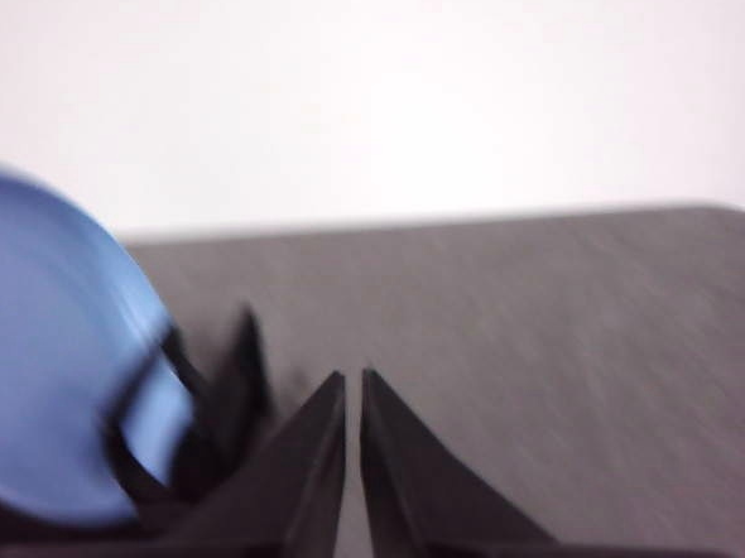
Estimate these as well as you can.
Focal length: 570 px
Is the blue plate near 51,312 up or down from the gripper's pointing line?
down

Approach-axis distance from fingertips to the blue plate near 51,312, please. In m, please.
about 0.213 meters

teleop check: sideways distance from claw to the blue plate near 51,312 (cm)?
18.6 centimeters left

